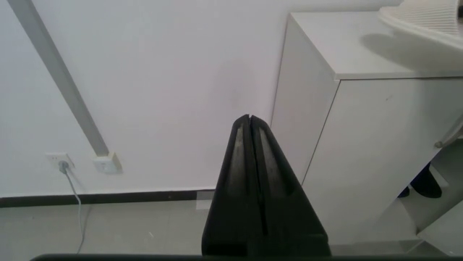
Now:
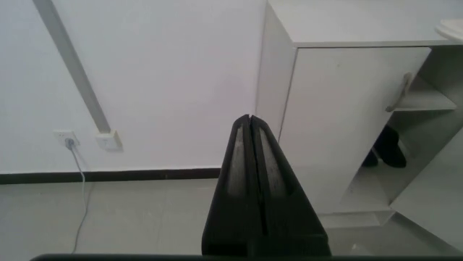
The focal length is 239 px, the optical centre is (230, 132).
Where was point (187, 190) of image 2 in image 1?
[192, 213]
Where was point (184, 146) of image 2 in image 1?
[189, 168]
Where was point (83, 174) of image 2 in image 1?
[78, 197]
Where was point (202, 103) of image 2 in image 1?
[210, 124]
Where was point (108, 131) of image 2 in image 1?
[106, 154]
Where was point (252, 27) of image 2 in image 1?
[270, 42]
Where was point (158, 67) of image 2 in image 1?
[161, 86]
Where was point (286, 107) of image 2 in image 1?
[318, 146]
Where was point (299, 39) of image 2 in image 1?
[341, 69]
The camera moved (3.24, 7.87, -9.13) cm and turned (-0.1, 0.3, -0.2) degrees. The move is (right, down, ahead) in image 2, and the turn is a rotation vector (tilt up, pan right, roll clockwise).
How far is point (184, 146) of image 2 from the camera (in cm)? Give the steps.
Match in image 1: (189, 168)
Lens distortion: small
Corrected for the turn = (189, 168) rotated by (0.1, -0.3, 0.2) degrees = (188, 167)
Parallax in y = 167 - 146 = 21 px
Pixels from centre = 167 - 132 = 35 px
Depth = (focal length * move down - pixels from centre * move ahead) / parallax = (239 * 7.87 - 35 * (-9.13)) / 21 = (1880.93 - (-319.55)) / 21 = 2200.48 / 21 = 104.8 cm
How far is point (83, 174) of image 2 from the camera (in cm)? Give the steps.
Match in image 1: (78, 197)
Lens distortion: small
Corrected for the turn = (78, 197) rotated by (0.1, -0.3, 0.2) degrees = (76, 196)
Parallax in y = 196 - 174 = 22 px
Pixels from centre = 196 - 132 = 64 px
Depth = (focal length * move down - pixels from centre * move ahead) / parallax = (239 * 7.87 - 64 * (-9.13)) / 22 = (1880.93 - (-584.32)) / 22 = 2465.25 / 22 = 112.1 cm
